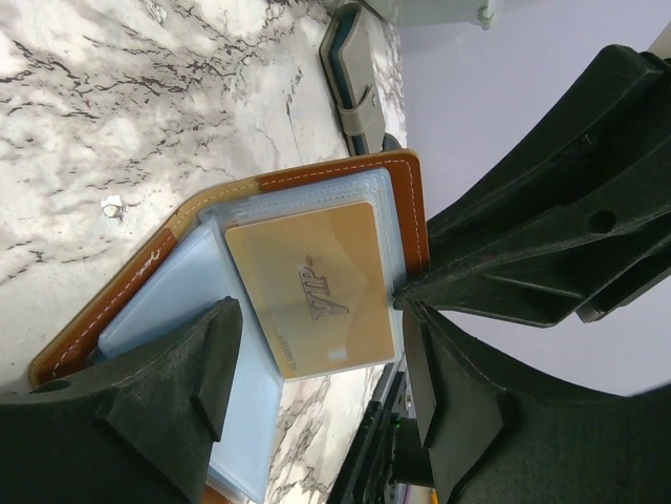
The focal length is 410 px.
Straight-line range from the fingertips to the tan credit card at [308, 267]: 1.7 centimetres.
